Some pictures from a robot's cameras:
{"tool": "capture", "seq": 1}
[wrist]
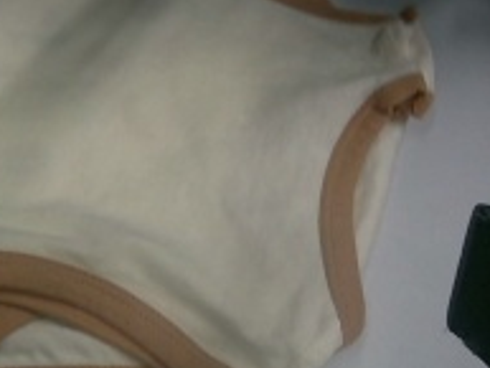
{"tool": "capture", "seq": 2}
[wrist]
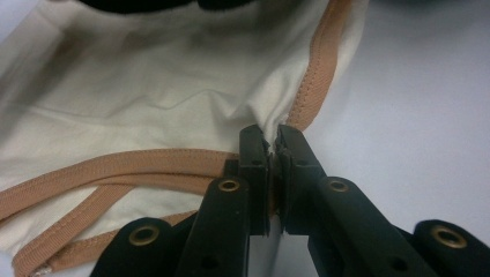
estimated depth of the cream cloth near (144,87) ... 13.5 cm
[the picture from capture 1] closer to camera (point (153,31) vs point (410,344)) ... Point (410,344)
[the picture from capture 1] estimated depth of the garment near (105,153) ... 21.6 cm
